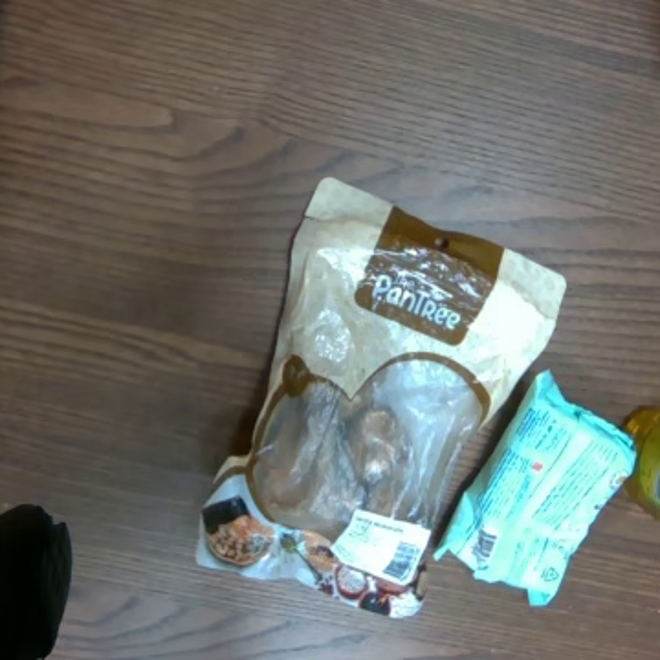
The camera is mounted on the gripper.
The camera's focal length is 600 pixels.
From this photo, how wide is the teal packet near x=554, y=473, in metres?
I'd say 0.070 m.

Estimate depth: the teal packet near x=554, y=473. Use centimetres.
About 33.6 cm.

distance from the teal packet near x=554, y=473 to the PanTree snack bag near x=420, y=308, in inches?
My estimate is 4.8 in.

